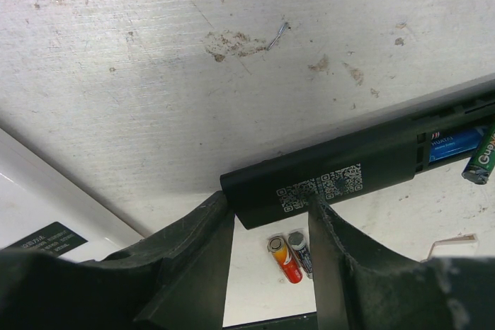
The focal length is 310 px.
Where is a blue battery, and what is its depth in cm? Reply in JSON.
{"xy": [462, 141], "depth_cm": 14.1}
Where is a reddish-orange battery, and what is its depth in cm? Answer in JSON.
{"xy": [278, 248], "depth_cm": 18.1}
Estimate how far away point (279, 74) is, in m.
0.123
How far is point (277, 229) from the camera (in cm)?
18.3
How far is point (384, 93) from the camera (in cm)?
13.6
